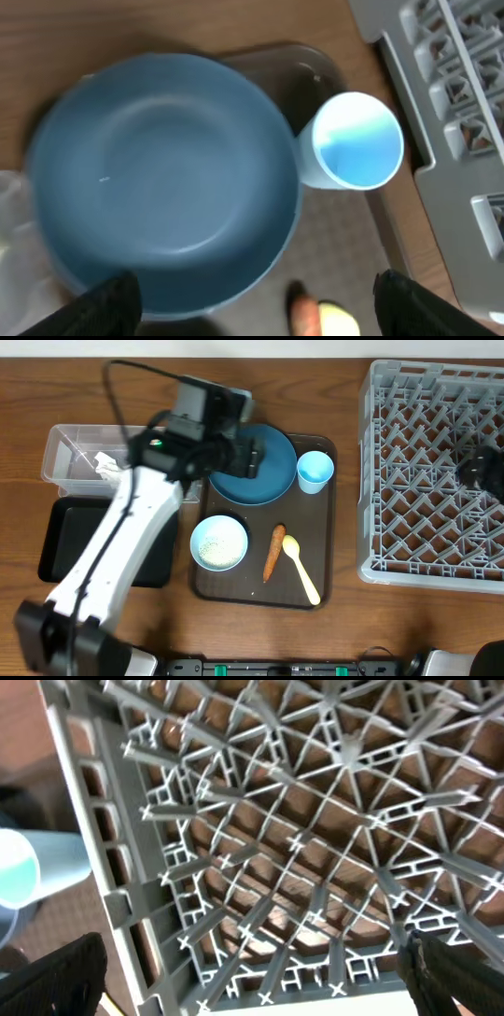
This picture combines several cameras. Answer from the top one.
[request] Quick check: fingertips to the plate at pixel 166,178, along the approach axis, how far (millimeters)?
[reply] 194 mm
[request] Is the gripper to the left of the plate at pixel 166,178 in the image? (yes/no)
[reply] no
